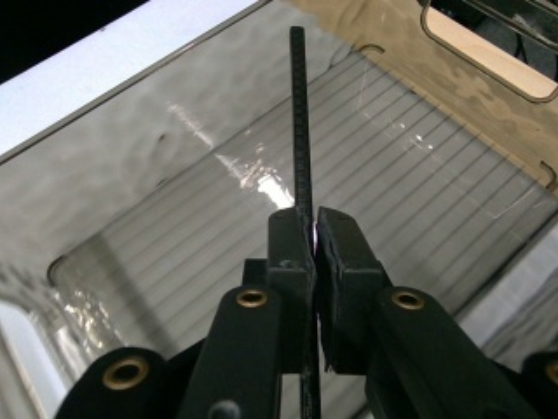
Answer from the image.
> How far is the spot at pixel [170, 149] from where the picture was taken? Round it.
0.21 metres
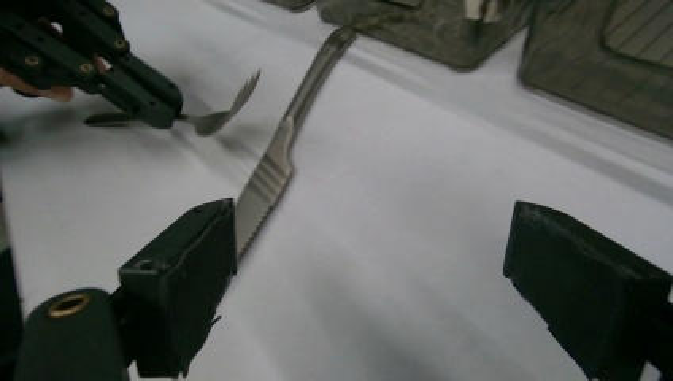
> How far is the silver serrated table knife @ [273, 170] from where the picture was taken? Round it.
0.19 metres
